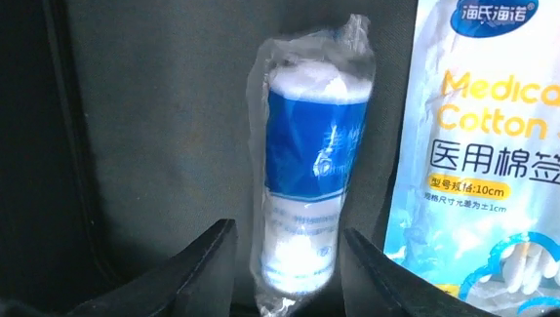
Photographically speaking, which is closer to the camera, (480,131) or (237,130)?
(480,131)

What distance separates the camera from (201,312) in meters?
0.099

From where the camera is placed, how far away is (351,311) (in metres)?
0.125

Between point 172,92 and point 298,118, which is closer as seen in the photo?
point 298,118

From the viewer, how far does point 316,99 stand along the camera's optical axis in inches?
5.11

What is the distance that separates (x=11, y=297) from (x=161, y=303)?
11.6cm

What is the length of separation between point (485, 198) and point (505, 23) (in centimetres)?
5.7

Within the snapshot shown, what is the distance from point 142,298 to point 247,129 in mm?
104

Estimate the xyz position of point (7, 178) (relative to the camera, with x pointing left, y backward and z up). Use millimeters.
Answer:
(99, -153, -8)

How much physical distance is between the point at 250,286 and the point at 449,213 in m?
0.101

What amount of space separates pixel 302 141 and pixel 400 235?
6.0 cm

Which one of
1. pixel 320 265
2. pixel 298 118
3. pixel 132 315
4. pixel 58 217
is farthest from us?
pixel 58 217

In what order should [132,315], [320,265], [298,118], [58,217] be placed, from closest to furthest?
[132,315] → [298,118] → [320,265] → [58,217]

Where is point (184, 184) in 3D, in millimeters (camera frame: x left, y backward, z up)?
(43, -190, -12)

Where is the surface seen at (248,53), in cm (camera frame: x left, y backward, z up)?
(1.2, -16.2, 4.0)

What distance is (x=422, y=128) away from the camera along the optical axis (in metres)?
0.148

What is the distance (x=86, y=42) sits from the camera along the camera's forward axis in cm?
17.2

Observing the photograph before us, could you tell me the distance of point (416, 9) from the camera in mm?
144

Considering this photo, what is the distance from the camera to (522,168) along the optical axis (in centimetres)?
13.8

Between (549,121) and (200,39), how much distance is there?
0.125 meters

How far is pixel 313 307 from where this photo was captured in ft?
0.622

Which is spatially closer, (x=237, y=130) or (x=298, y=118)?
(x=298, y=118)

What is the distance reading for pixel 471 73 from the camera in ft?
0.449
